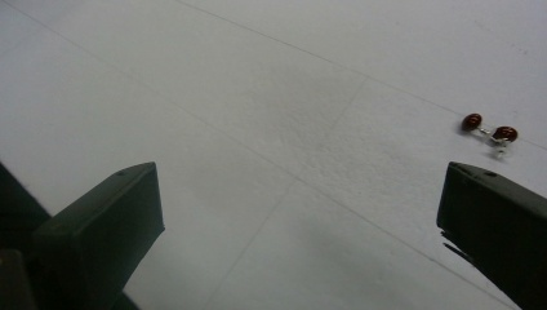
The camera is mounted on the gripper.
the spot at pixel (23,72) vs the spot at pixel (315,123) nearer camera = the spot at pixel (315,123)
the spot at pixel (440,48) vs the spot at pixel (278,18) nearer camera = the spot at pixel (440,48)
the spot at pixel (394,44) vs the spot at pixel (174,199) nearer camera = the spot at pixel (174,199)
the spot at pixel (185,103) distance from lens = 21 centimetres
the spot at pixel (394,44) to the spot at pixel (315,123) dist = 9 centimetres
